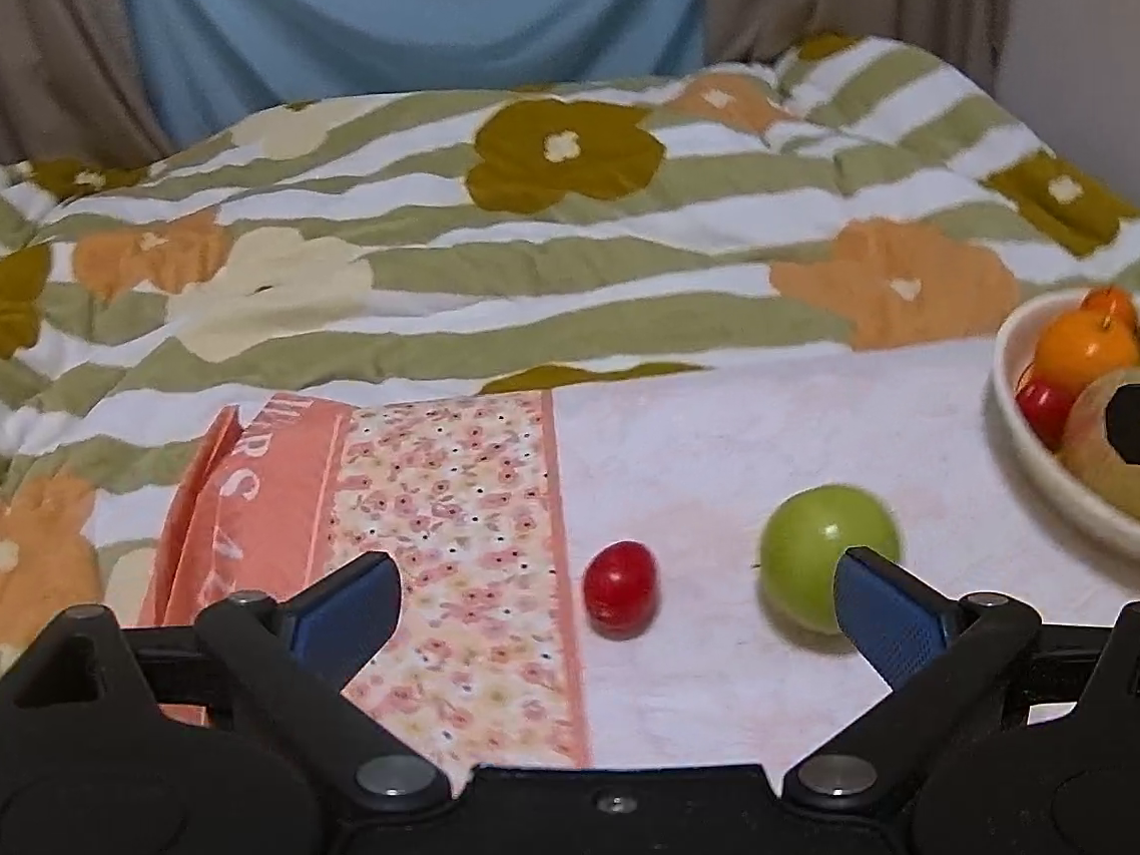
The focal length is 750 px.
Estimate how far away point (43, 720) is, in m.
0.06
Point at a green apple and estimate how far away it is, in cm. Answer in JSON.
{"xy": [815, 524], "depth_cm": 25.8}
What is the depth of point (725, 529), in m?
0.32
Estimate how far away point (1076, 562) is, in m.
0.28
